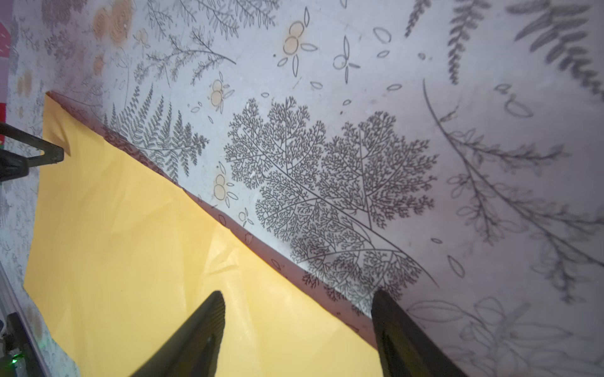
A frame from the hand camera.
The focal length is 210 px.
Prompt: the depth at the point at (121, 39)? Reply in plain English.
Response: The camera is separated from the point at (121, 39) by 20.2 cm.

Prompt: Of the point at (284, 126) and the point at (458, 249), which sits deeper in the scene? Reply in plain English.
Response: Of the point at (284, 126) and the point at (458, 249), the more remote from the camera is the point at (284, 126).

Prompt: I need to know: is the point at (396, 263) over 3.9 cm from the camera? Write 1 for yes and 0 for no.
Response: 1

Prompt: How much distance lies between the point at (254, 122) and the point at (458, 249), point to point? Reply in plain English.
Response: The straight-line distance between the point at (254, 122) and the point at (458, 249) is 12.0 cm.

